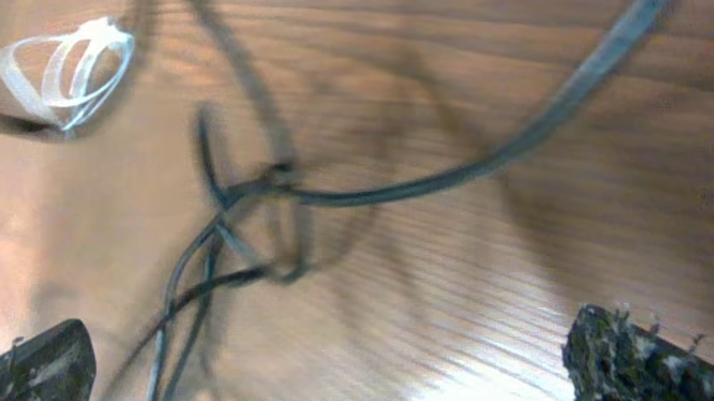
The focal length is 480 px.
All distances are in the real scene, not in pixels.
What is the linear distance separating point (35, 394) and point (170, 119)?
287mm

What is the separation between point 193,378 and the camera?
0.25 meters

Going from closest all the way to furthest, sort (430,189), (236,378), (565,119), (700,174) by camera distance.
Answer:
(700,174), (565,119), (430,189), (236,378)

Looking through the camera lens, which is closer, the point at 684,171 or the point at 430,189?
the point at 684,171

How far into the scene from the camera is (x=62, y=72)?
1.716ft

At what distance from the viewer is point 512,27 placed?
184mm

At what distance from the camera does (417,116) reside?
202 mm

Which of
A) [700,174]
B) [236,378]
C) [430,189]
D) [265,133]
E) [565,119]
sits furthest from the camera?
[265,133]

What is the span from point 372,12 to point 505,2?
68 millimetres

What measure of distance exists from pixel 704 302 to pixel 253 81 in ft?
0.77

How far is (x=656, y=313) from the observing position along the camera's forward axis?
13.8 centimetres

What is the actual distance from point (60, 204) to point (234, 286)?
28.8 cm

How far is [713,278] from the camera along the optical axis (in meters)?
0.13

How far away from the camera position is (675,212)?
0.14 meters

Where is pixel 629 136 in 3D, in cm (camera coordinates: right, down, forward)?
(8.3, -2.0, 15.2)

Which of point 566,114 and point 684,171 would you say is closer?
point 684,171

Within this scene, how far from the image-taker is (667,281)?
5.43 inches

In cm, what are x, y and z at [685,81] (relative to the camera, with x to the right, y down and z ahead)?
(9.6, -3.5, 14.6)

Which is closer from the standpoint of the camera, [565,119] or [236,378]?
[565,119]

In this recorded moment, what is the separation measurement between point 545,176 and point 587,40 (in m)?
0.05

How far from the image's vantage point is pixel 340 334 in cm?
20.0

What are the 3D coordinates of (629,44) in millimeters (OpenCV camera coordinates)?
(87, -50, 158)

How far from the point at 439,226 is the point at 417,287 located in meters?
0.03
